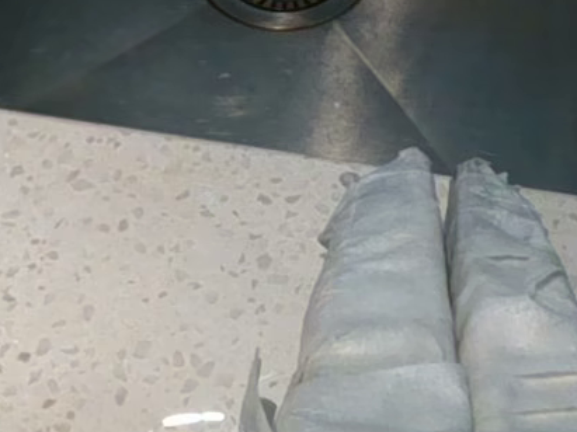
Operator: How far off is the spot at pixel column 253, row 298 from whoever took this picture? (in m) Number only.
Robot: 0.238
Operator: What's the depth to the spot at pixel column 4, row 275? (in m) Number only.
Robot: 0.247
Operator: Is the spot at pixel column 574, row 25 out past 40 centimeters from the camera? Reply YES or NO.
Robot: YES
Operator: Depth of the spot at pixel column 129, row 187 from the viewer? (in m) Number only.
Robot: 0.259
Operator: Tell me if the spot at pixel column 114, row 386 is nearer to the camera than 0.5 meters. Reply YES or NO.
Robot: YES
